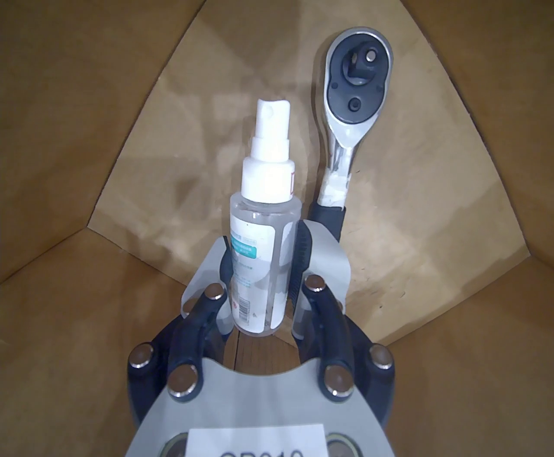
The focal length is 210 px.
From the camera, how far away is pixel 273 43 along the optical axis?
10.0cm

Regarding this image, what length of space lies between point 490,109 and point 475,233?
0.321 feet

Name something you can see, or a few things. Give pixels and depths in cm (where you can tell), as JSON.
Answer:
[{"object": "box floor", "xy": [403, 242], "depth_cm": 15.5}, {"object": "clear spray bottle", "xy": [260, 225]}, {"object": "chrome ratchet wrench", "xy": [353, 99], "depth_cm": 10.1}]

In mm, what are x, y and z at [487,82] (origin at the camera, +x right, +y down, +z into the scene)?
(95, -64, 83)

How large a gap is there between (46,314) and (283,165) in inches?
5.30

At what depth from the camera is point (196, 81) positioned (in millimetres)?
107

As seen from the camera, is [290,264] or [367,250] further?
[367,250]

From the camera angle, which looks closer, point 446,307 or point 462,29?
point 462,29

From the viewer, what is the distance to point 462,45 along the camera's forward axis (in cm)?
7.9

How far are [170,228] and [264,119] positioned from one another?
0.104 m

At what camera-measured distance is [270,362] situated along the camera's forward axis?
18.1 centimetres

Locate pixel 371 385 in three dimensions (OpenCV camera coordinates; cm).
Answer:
(2.9, 4.8, 6.1)

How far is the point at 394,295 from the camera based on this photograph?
0.181 metres

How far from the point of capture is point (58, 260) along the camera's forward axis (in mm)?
115

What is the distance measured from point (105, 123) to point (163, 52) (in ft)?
0.142

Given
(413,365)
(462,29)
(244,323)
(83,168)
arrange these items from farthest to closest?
1. (413,365)
2. (244,323)
3. (83,168)
4. (462,29)

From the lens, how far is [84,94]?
7.0cm

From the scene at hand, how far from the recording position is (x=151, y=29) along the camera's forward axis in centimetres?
7.5
